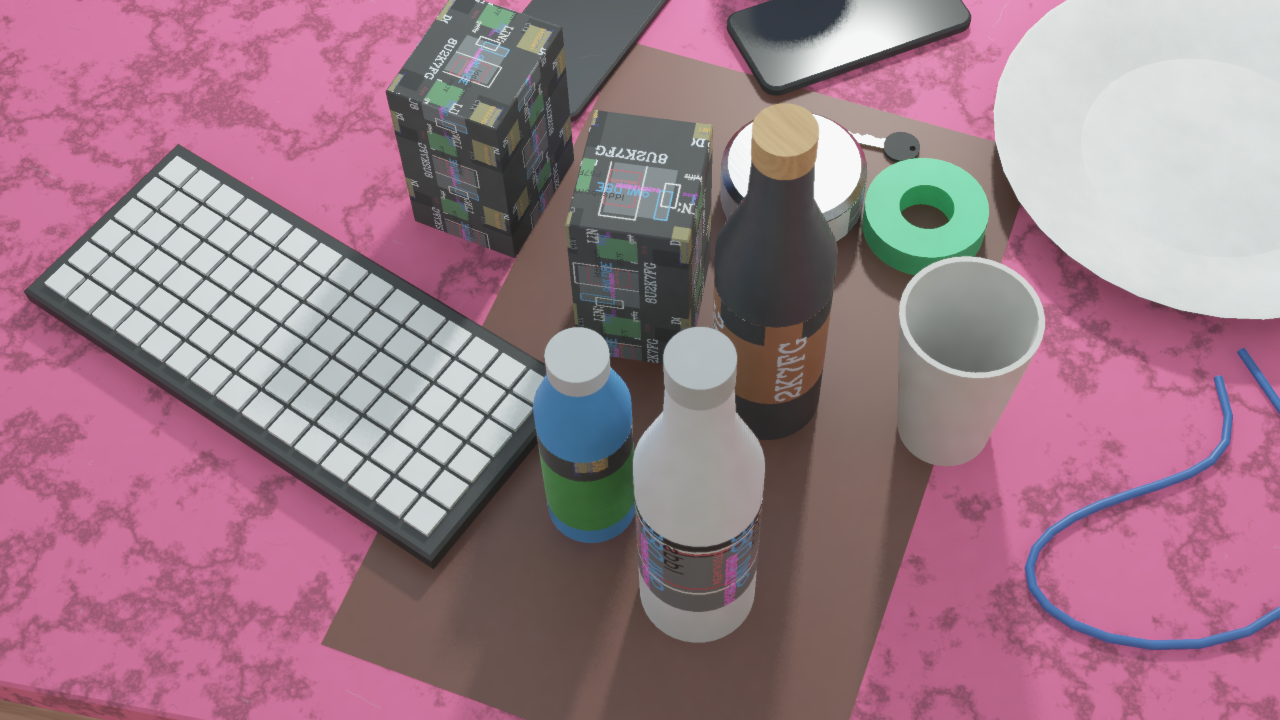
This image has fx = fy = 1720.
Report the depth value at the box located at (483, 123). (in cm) About 91.0 cm.
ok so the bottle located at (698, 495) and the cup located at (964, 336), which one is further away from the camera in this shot The cup is the more distant one.
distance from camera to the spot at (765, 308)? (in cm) 83.1 cm from the camera.
